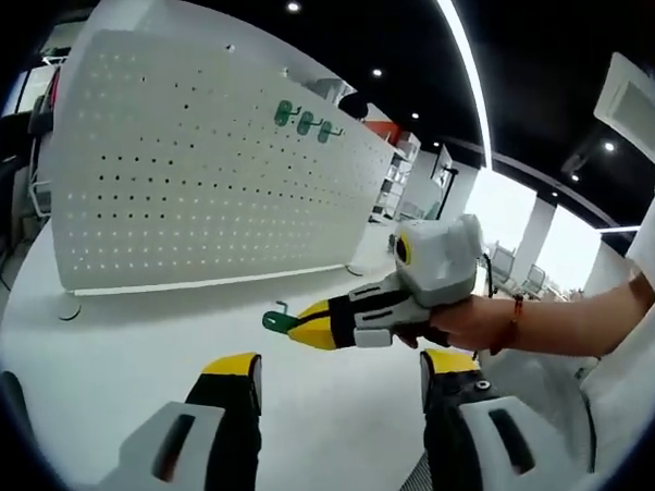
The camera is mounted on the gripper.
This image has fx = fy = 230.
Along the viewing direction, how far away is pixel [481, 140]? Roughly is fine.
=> 3.8 metres.
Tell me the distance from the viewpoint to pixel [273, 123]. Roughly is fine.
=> 0.3 metres.
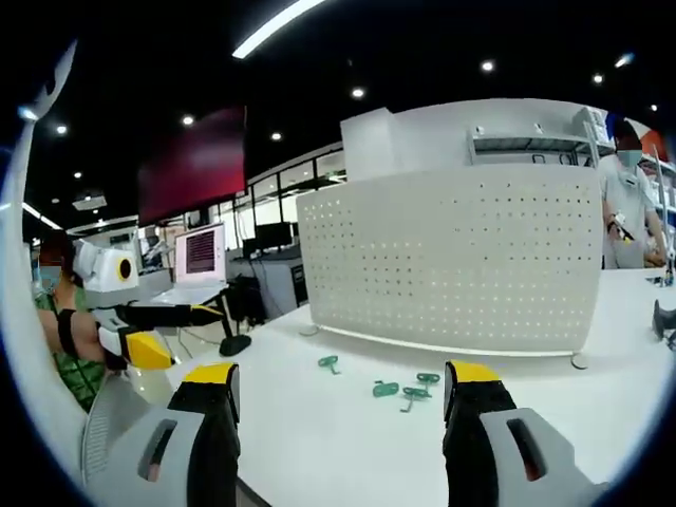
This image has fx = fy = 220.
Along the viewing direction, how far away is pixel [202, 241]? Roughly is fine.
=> 0.8 metres.
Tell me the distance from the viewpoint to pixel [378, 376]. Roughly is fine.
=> 0.4 metres.
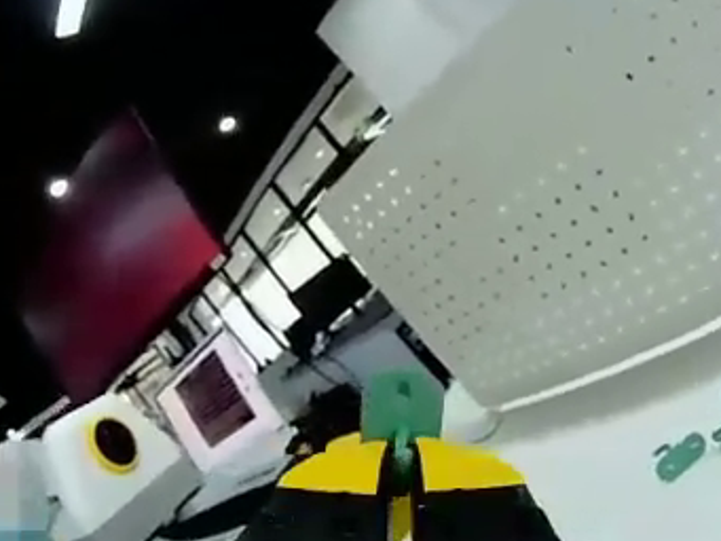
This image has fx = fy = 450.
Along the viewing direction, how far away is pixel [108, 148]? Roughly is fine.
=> 0.7 metres.
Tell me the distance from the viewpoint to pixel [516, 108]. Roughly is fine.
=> 0.4 metres.
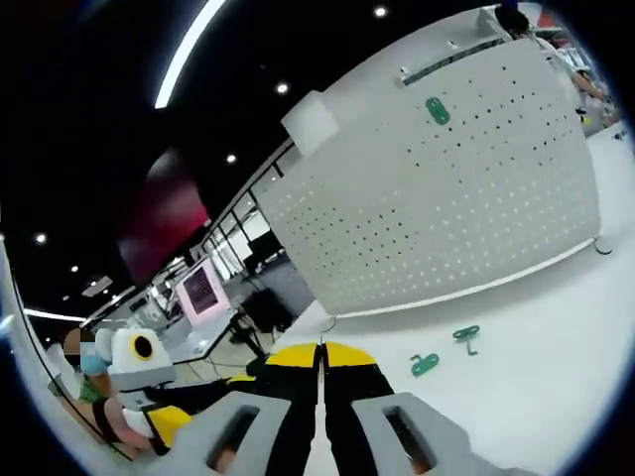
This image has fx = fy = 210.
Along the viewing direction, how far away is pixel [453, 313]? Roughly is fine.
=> 0.3 metres.
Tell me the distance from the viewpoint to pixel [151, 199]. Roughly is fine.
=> 0.6 metres.
